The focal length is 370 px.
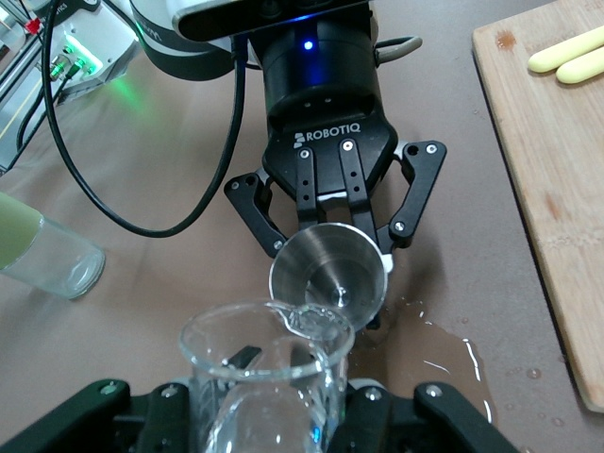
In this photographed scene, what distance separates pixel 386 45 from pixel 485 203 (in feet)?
0.493

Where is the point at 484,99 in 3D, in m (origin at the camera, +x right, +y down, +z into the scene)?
(0.162, -0.116, 0.326)

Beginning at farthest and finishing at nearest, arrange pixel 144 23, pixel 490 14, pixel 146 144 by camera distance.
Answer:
pixel 146 144 → pixel 490 14 → pixel 144 23

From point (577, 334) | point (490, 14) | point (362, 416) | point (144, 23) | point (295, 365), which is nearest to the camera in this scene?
point (362, 416)

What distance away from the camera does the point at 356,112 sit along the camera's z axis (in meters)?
0.227

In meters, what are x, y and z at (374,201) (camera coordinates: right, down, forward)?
(0.061, -0.023, 0.320)

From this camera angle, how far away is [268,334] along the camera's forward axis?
6.13 inches

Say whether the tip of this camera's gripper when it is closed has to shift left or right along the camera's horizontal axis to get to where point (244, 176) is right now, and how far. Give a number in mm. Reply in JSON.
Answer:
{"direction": "left", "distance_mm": 28}

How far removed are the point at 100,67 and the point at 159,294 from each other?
25.58 inches

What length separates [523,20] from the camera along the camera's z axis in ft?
1.086

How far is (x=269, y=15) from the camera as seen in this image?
0.631 feet

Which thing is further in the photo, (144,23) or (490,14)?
(490,14)

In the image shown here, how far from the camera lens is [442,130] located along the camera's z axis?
328 millimetres

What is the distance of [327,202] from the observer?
0.215m

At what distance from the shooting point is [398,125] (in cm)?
35.3

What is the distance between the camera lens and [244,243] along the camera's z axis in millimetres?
360

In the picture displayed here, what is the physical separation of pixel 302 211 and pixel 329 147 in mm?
44

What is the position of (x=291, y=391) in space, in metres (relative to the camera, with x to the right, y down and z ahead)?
(-0.003, 0.043, 0.096)

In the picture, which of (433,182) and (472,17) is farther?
(472,17)

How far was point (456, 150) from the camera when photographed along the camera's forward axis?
1.018 ft

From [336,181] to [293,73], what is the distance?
71mm

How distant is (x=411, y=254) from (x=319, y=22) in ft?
0.565

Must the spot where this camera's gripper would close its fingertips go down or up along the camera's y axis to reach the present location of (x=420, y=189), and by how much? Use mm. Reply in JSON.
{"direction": "up", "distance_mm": 81}

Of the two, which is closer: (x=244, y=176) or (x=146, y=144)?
(x=244, y=176)

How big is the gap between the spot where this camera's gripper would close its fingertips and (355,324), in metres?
0.038

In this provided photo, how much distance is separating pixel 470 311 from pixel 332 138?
0.476ft

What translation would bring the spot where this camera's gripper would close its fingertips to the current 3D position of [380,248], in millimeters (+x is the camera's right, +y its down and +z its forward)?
(52, -49, 35)
